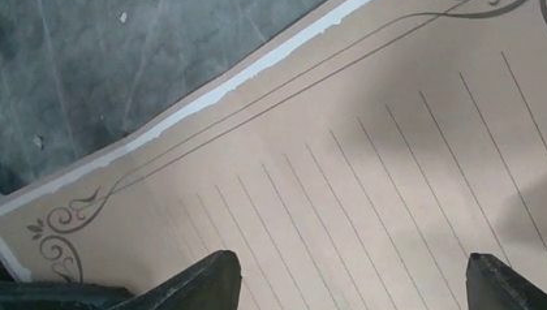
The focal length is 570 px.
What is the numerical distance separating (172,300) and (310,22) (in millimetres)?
96

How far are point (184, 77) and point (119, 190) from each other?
67mm

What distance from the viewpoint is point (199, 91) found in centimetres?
21.1

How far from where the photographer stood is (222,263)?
13.8 centimetres

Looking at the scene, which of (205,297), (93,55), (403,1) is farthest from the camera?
(93,55)

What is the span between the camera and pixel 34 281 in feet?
0.785

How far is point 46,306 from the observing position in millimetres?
234

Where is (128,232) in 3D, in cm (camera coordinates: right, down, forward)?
(-6.0, 3.3, 25.2)

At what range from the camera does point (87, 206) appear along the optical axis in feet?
0.823

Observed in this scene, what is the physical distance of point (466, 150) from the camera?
153 mm

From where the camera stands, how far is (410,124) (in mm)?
162

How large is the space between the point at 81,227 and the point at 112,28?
8.2 centimetres

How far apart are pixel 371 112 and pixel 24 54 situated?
0.565ft

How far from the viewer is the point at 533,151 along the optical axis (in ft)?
0.462

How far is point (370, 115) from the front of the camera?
6.67 inches

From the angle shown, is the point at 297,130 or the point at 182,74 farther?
the point at 182,74

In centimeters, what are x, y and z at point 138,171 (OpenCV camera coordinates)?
(-5.3, 0.7, 24.0)

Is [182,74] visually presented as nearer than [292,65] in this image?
No

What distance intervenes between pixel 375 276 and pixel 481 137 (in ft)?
0.215

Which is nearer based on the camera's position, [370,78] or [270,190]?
[370,78]

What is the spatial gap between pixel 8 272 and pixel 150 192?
0.207 ft

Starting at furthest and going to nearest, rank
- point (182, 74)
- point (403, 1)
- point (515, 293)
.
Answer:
point (182, 74), point (403, 1), point (515, 293)

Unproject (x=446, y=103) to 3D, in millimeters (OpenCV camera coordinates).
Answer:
(48, -14, 153)
